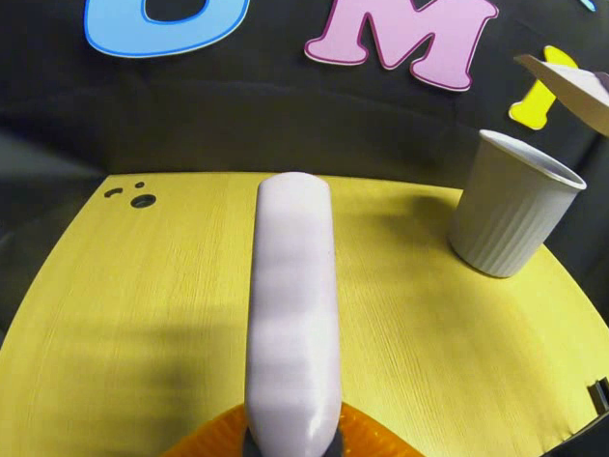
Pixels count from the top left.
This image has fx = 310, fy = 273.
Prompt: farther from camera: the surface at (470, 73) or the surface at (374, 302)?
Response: the surface at (470, 73)

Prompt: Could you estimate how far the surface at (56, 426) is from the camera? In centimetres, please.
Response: about 18.1 centimetres

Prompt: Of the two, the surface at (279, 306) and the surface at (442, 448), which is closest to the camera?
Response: the surface at (279, 306)

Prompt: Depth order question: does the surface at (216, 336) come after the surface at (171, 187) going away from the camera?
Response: no

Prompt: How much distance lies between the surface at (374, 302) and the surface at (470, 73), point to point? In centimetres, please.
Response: about 52.8 centimetres

